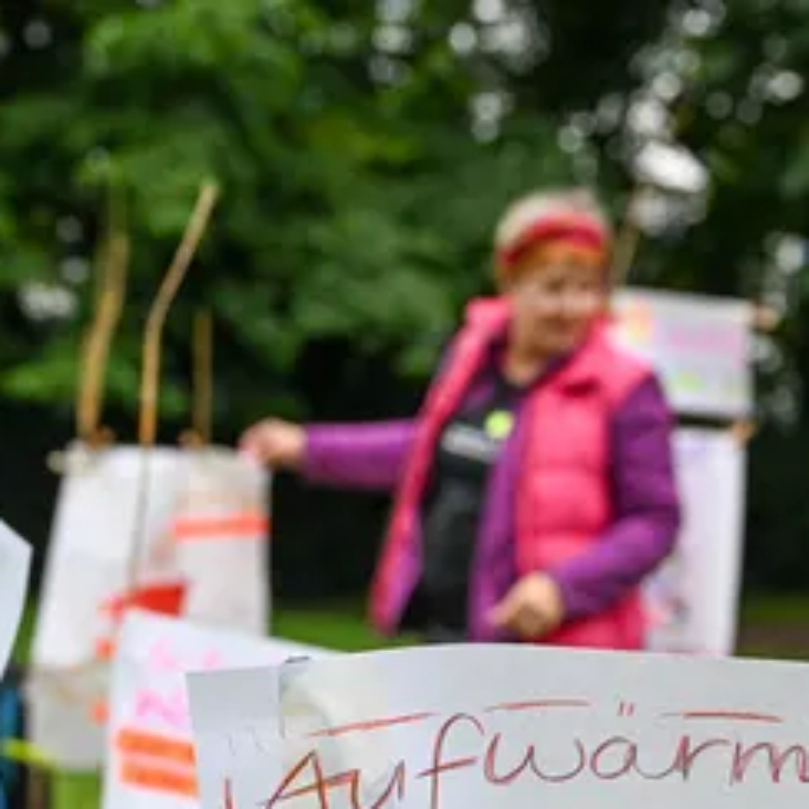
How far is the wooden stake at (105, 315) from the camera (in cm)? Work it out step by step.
Edges: (123, 188), (84, 442)
Real span ≈ 34.4 cm
Span in pixels = sqrt((123 - 84)^2 + (442 - 188)^2) = 257 px
Focal length ≈ 2220 px
Distance from the camera = focal length * real span / span in pixels = 2220 * 34.4 / 257 = 297.2 cm
